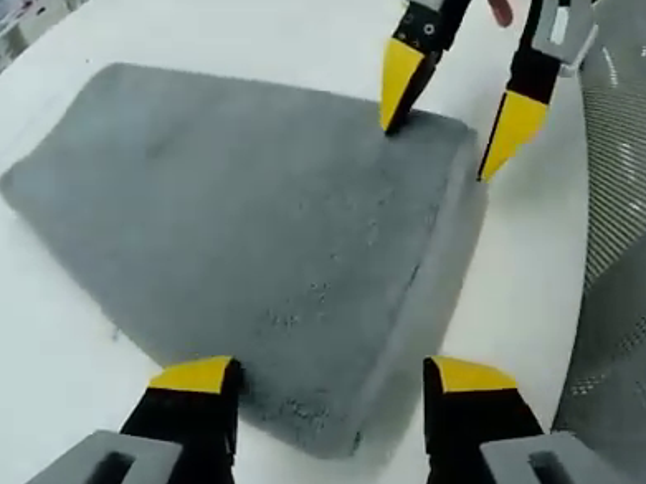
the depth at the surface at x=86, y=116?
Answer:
10.1 inches
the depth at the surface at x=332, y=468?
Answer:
4.8 inches
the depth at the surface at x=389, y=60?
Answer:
6.0 inches
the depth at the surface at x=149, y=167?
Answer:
8.0 inches
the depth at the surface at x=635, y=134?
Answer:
6.0 inches
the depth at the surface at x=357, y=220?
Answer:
6.2 inches
